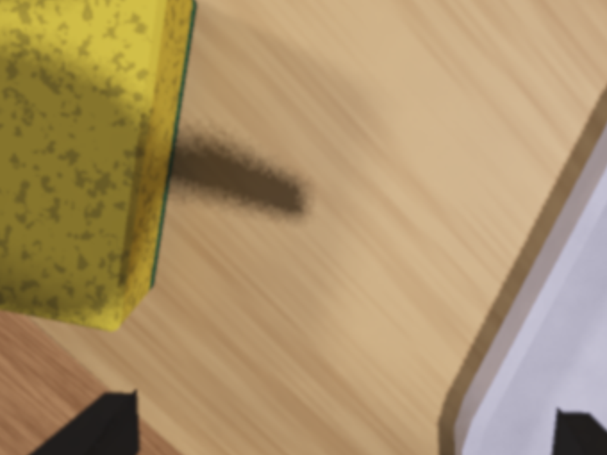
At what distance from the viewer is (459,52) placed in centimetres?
20.8

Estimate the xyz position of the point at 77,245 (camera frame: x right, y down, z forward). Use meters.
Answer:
(-0.070, 0.005, 0.192)

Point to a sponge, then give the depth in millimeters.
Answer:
[36, 129], 184 millimeters

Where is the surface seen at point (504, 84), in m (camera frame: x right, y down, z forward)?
(0.071, -0.051, 0.210)

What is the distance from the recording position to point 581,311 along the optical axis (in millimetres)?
227

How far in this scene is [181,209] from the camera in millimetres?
229

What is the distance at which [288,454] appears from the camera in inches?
9.99

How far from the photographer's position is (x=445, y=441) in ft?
0.814

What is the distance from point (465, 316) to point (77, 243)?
14.2 centimetres

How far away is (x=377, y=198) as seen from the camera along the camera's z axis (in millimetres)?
223

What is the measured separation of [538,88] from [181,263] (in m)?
0.146

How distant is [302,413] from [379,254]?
74 millimetres

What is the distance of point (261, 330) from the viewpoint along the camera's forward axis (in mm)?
240

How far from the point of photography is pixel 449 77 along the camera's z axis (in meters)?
0.210
